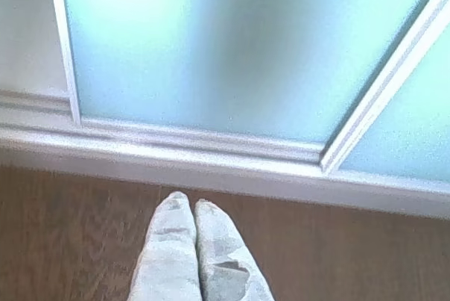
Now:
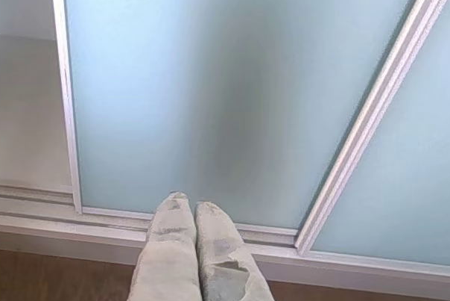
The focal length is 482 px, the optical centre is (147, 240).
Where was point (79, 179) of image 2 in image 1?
[76, 91]
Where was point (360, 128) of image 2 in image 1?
[419, 30]
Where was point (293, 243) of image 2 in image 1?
[318, 161]
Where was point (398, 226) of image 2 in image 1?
[444, 146]
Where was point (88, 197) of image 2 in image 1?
[87, 109]
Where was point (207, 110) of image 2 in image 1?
[230, 4]
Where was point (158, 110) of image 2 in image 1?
[169, 4]
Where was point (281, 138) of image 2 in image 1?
[318, 40]
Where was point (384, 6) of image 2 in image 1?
out of view
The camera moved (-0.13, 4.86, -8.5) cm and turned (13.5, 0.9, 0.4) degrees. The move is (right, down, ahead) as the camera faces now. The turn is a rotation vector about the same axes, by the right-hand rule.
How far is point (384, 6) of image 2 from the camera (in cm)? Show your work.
Same point in image 1: out of view, so can't triangulate
Estimated depth ≈ 54.0 cm
